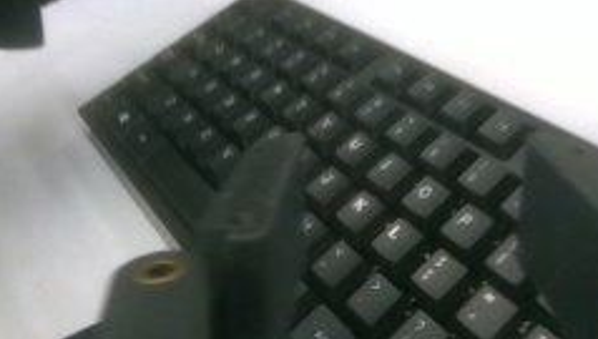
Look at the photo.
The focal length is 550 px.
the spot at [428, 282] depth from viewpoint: 167 millimeters
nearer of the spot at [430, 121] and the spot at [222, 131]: the spot at [430, 121]
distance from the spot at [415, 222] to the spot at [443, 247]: 14 millimeters
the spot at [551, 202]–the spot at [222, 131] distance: 187 millimeters
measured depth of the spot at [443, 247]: 177 millimeters
